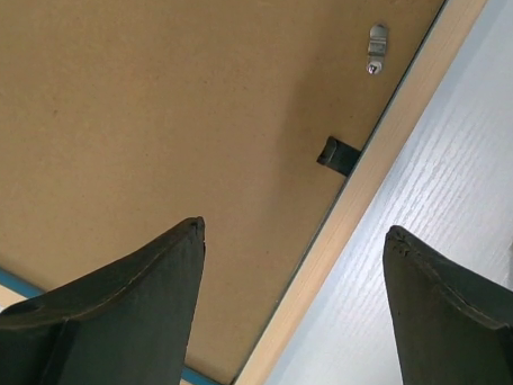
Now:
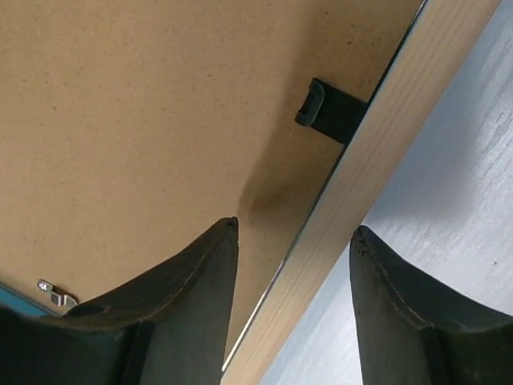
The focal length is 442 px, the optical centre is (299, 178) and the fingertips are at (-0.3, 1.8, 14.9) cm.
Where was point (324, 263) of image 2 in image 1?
[332, 256]
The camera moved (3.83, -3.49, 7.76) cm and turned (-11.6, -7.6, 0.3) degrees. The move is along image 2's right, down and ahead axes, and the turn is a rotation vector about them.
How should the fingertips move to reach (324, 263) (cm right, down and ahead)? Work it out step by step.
In image 1: (332, 256)
Lens distortion: small
With the camera's turn undone = (332, 256) rotated by (11.6, 7.6, -0.3) degrees = (391, 166)
Parallax in y = 166 - 263 = -97 px
Pixels from centre = 166 - 178 = -12 px
Depth = (focal length * move down - pixels from centre * move ahead) / parallax = (442 * (-3.49) - (-12) * 7.76) / (-97) = (-1542.58 - (-93.12)) / (-97) = -1449.46 / (-97) = 14.9 cm
Right of the camera = (x - centre x) * depth / focal length = (324 - 299) * 14.9 / 442 = 0.8 cm
Down from the camera = (y - centre y) * depth / focal length = (263 - 178) * 14.9 / 442 = 2.9 cm
From the fingertips = (right, down, depth) - fingertips = (0.8, 2.9, 14.9) - (-0.3, 1.8, 14.9) = (1.1, 1.1, 0.0) cm
Between the fingers? yes
